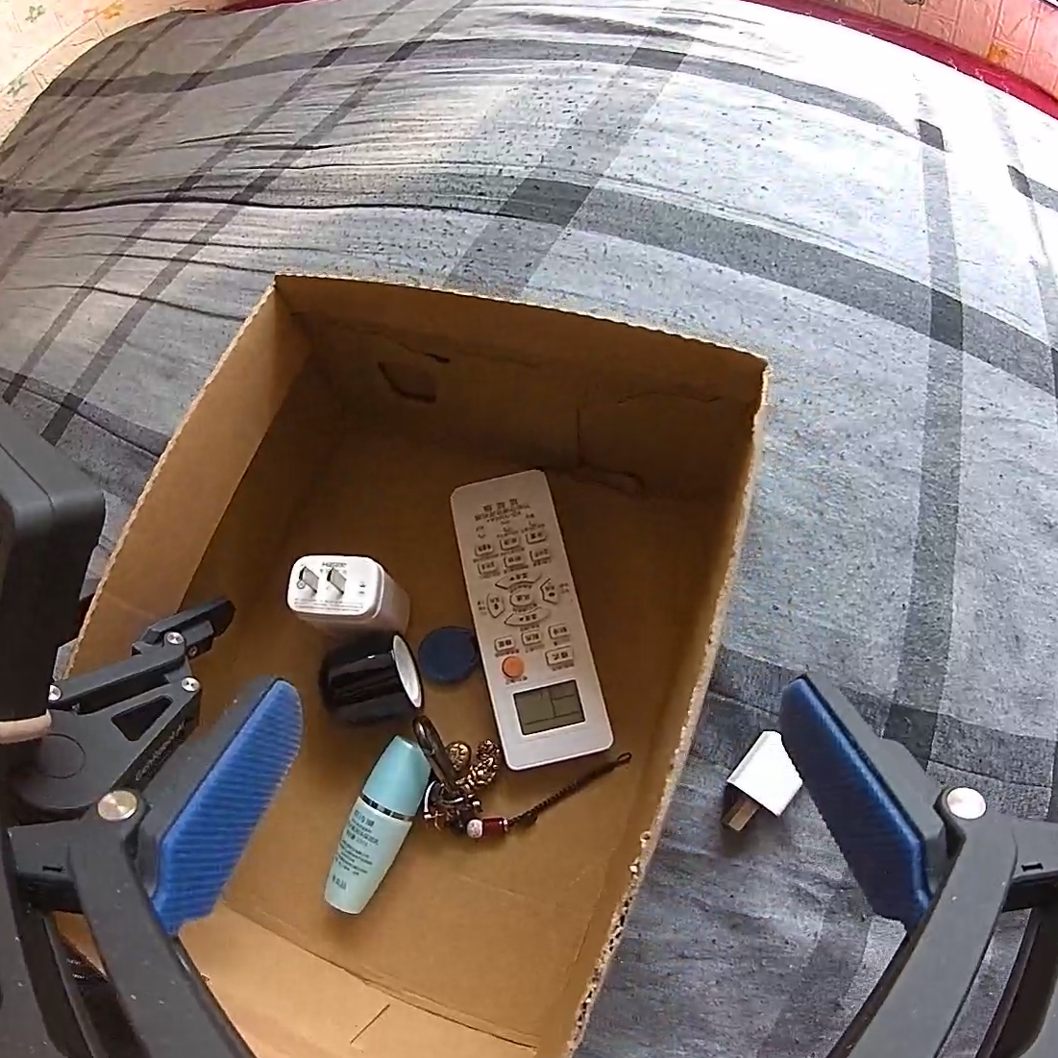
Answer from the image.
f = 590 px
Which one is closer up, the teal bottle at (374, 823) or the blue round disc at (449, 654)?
the teal bottle
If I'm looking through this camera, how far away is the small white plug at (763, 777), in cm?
around 21.6 centimetres
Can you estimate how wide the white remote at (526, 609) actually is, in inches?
around 1.9 inches
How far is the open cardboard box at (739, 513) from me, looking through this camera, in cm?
around 16.7 centimetres
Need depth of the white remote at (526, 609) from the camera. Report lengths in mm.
around 257 millimetres
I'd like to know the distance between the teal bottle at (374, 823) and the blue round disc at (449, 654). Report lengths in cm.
around 8.6 centimetres
